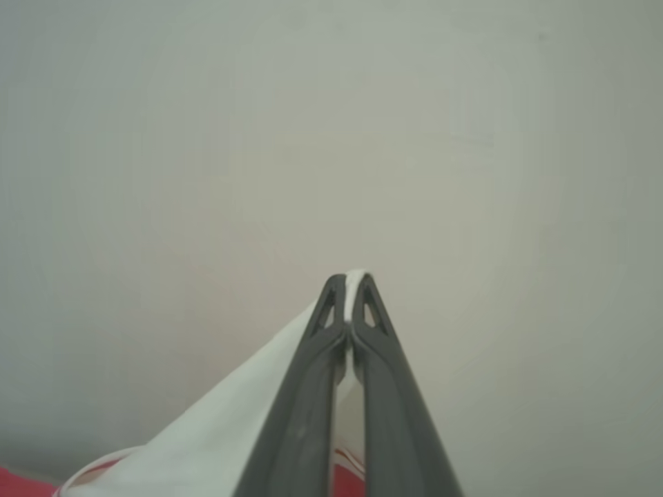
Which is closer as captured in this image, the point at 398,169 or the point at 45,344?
the point at 398,169

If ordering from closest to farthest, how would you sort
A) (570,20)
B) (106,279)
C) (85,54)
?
(570,20) < (85,54) < (106,279)

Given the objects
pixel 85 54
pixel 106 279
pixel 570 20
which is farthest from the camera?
pixel 106 279

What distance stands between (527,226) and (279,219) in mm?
295

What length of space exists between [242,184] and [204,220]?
0.08 meters

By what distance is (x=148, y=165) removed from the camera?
454 millimetres

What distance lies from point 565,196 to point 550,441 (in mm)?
362

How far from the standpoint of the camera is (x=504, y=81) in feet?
1.12

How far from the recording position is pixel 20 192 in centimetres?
51.2

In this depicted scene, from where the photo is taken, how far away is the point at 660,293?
1.102 feet

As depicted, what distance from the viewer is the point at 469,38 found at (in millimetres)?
342

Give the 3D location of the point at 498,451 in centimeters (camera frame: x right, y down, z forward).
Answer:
(25.0, 30.4, 46.1)

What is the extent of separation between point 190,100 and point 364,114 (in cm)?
20.7

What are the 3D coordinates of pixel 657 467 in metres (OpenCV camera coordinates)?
(0.492, 0.330, 0.424)

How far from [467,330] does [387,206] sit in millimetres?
197

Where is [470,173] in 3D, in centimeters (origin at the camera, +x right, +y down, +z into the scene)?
(15.3, -8.3, 36.7)

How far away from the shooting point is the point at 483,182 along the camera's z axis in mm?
366

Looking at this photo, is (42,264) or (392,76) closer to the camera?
(392,76)

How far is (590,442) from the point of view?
1.422ft

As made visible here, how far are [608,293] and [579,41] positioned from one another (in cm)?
26.7

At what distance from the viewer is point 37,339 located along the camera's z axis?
0.56 m

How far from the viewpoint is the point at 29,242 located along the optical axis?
531mm

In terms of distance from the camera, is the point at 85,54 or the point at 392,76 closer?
the point at 392,76
